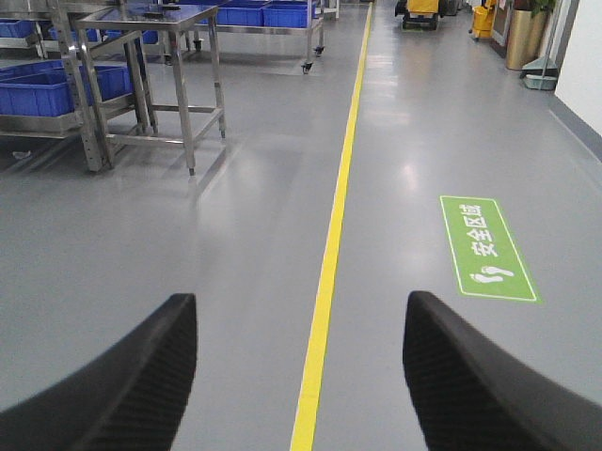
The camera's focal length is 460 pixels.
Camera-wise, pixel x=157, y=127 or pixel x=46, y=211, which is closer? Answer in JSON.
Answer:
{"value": "pixel x=46, y=211"}
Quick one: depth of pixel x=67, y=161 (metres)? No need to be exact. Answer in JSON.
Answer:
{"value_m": 2.7}
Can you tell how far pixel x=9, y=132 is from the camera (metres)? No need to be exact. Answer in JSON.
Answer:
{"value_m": 2.4}
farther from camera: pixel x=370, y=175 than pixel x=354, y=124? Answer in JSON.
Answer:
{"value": false}
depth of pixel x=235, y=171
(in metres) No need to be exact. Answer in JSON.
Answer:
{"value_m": 2.6}
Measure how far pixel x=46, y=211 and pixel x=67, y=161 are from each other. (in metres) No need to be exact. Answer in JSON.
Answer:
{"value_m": 0.6}
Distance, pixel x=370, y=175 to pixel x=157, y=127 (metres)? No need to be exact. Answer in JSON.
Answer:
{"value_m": 1.5}
